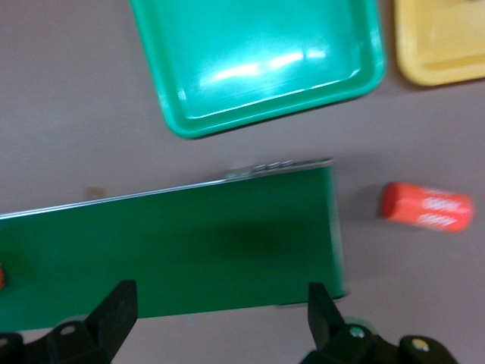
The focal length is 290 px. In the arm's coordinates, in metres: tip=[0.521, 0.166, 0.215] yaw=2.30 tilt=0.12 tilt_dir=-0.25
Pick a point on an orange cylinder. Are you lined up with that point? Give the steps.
Orange cylinder: pixel (410, 204)
Where the gripper would land: (246, 213)
Offset right in the picture ≈ 0.183 m
Offset up in the picture ≈ 0.003 m
Picture right, in the arm's axes = (cos(yaw), sin(yaw)) = (cos(2.30), sin(2.30)) = (-0.666, 0.746)
Picture up, in the arm's axes = (-sin(yaw), cos(yaw)) = (-0.746, -0.666)
Move = offset right × picture right + offset up × picture up = 0.183 × (-0.666, 0.746) + 0.003 × (-0.746, -0.666) = (-0.124, 0.135) m
Goal = tip + move = (0.521, 0.166) + (-0.124, 0.135) = (0.397, 0.301) m
Length of the move = √((-0.124)² + 0.135²) = 0.183 m
Lined up (within 0.02 m)? 0.183 ≥ 0.02, so no
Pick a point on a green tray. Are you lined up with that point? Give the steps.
Green tray: pixel (233, 64)
Where the gripper would land: (246, 213)
Offset right in the picture ≈ -0.019 m
Offset up in the picture ≈ 0.165 m
Picture right, in the arm's axes = (cos(yaw), sin(yaw)) = (cos(2.30), sin(2.30)) = (-0.666, 0.746)
Picture up, in the arm's axes = (-sin(yaw), cos(yaw)) = (-0.746, -0.666)
Move = offset right × picture right + offset up × picture up = -0.019 × (-0.666, 0.746) + 0.165 × (-0.746, -0.666) = (-0.110, -0.124) m
Goal = tip + move = (0.521, 0.166) + (-0.110, -0.124) = (0.411, 0.042) m
Length of the move = √((-0.110)² + (-0.124)²) = 0.166 m
Lined up (within 0.02 m)? 0.166 ≥ 0.02, so no
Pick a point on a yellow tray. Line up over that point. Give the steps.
Yellow tray: pixel (440, 33)
Where the gripper would land: (246, 213)
Offset right in the picture ≈ 0.212 m
Offset up in the picture ≈ 0.190 m
Picture right, in the arm's axes = (cos(yaw), sin(yaw)) = (cos(2.30), sin(2.30)) = (-0.666, 0.746)
Picture up, in the arm's axes = (-sin(yaw), cos(yaw)) = (-0.746, -0.666)
Move = offset right × picture right + offset up × picture up = 0.212 × (-0.666, 0.746) + 0.190 × (-0.746, -0.666) = (-0.283, 0.032) m
Goal = tip + move = (0.521, 0.166) + (-0.283, 0.032) = (0.238, 0.198) m
Length of the move = √((-0.283)² + 0.032²) = 0.285 m
Already lined up (within 0.02 m)? 0.285 ≥ 0.02, so no
